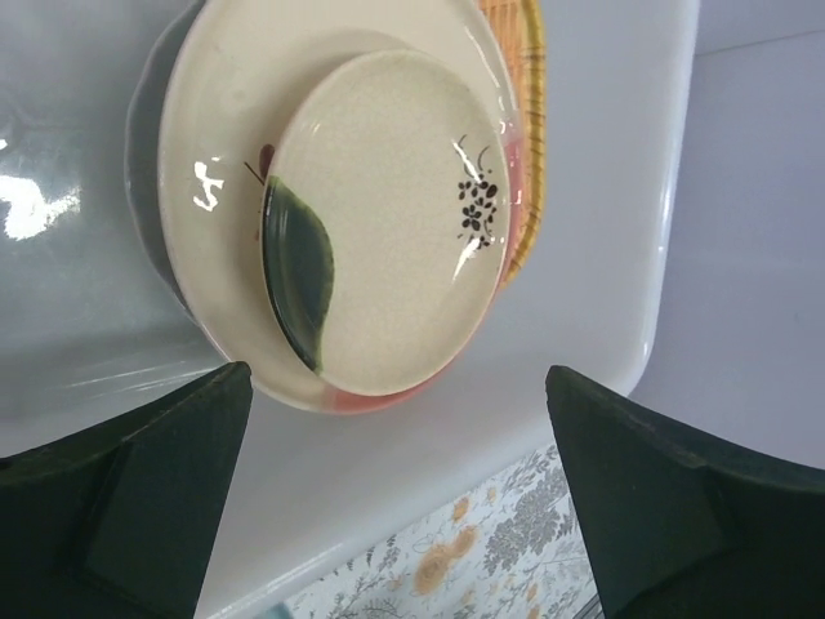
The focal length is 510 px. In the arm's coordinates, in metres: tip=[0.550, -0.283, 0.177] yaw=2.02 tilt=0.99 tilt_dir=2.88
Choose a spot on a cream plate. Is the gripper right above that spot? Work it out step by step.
Cream plate: at (388, 200)
Spot straight below the gripper: (259, 331)
Error right in the image ≈ 0.068 m
Error up in the image ≈ 0.053 m
Image right, in the arm's axes = (cos(yaw), sin(yaw)) = (cos(2.02), sin(2.02)) = (-0.434, 0.901)
Image up, in the arm's axes = (-sin(yaw), cos(yaw)) = (-0.901, -0.434)
Move = error right · image right + error up · image up = 0.068 · (-0.434, 0.901) + 0.053 · (-0.901, -0.434) = (-0.077, 0.038) m
Goal = tip + move = (0.550, -0.283) + (-0.077, 0.038) = (0.473, -0.245) m
Distance to move = √((-0.077)² + 0.038²) = 0.086 m
Lined up (within 0.02 m)? 0.086 ≥ 0.02, so no
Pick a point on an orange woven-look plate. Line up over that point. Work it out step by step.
Orange woven-look plate: at (513, 19)
Spot straight below the gripper: (259, 331)
Error right in the image ≈ 0.153 m
Error up in the image ≈ 0.152 m
Image right, in the arm's axes = (cos(yaw), sin(yaw)) = (cos(2.02), sin(2.02)) = (-0.434, 0.901)
Image up, in the arm's axes = (-sin(yaw), cos(yaw)) = (-0.901, -0.434)
Move = error right · image right + error up · image up = 0.153 · (-0.434, 0.901) + 0.152 · (-0.901, -0.434) = (-0.203, 0.072) m
Goal = tip + move = (0.550, -0.283) + (-0.203, 0.072) = (0.347, -0.211) m
Distance to move = √((-0.203)² + 0.072²) = 0.215 m
Already lined up (within 0.02 m)? 0.215 ≥ 0.02, so no
